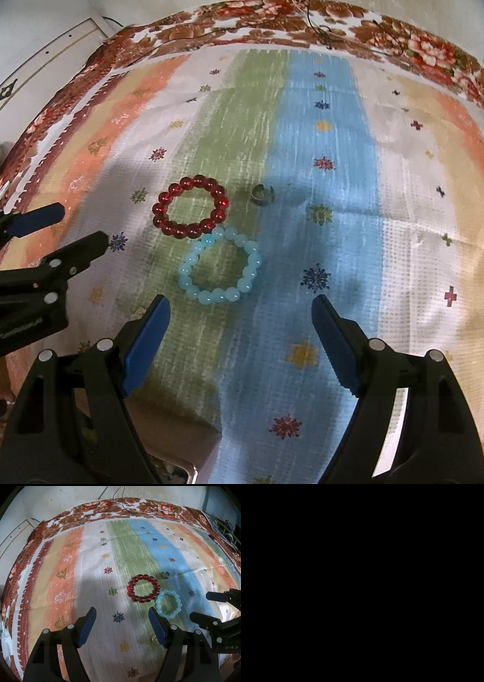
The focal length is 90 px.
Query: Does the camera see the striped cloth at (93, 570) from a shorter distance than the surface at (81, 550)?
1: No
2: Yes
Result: 2
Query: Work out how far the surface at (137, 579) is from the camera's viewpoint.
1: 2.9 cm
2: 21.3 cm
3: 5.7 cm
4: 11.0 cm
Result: 2
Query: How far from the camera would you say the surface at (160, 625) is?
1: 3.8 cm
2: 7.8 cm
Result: 2
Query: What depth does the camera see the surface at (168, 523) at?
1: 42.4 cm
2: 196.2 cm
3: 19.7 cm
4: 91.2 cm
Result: 1
